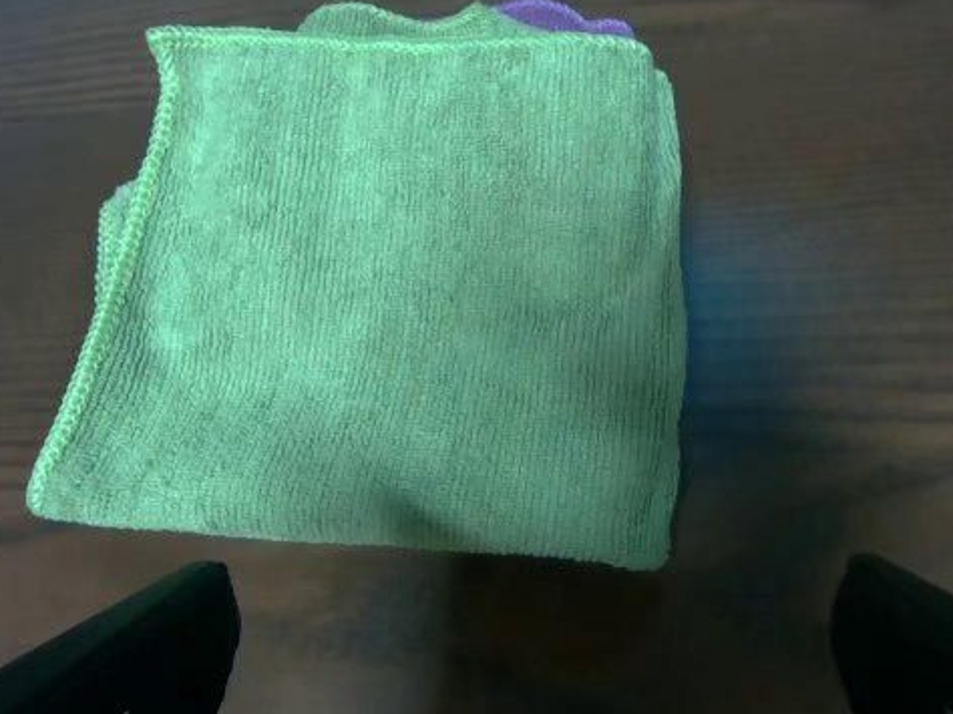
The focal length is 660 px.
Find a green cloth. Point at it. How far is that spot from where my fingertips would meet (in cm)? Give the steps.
Where the fingertips would meet: at (515, 589), depth ≈ 9.5 cm
Green cloth: at (385, 354), depth ≈ 15.8 cm
Forward = object depth − fingertip depth = 15.8 − 9.5 = 6.3 cm
Right of the fingertips ≈ -3.2 cm
Down from the fingertips ≈ -3.4 cm
Distance = √(forward² + right² + down²) = √(6.3² + (-3.2)² + (-3.4)²) = 7.8 cm
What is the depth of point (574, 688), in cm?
15.9
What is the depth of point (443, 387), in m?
0.16
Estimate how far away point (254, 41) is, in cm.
17.3
